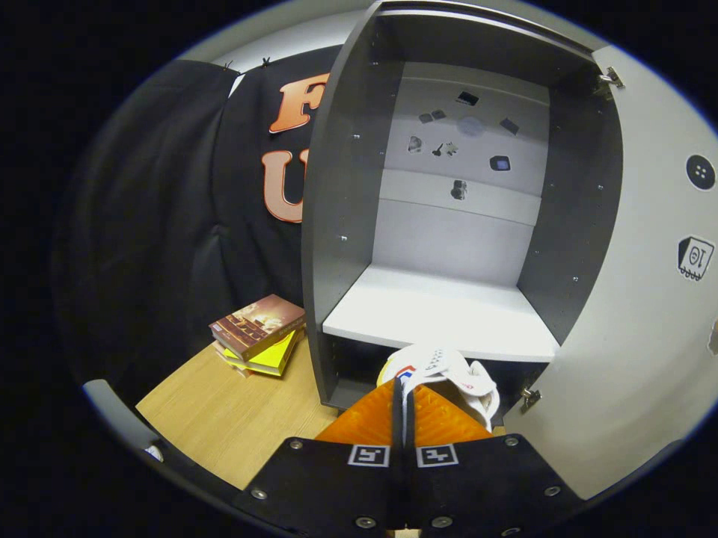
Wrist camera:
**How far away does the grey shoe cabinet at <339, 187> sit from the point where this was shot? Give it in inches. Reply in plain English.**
Seen from the camera, the grey shoe cabinet at <339, 187> lies at a depth of 11.0 inches.

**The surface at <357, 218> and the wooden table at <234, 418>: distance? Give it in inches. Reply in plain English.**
The real-world distance between the surface at <357, 218> and the wooden table at <234, 418> is approximately 21.2 inches.

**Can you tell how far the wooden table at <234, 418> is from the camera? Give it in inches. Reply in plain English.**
In this image, the depth of the wooden table at <234, 418> is roughly 15.2 inches.

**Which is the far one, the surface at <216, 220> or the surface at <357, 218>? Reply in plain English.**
Depth comparison of the surface at <216, 220> and the surface at <357, 218>: the farther is the surface at <216, 220>.

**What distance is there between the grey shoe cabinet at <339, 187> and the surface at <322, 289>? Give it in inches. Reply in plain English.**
The segment joining the grey shoe cabinet at <339, 187> and the surface at <322, 289> has a length of 5.6 inches.

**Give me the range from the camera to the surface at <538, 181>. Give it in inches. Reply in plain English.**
The distance between the lens and the surface at <538, 181> is 14.7 inches.

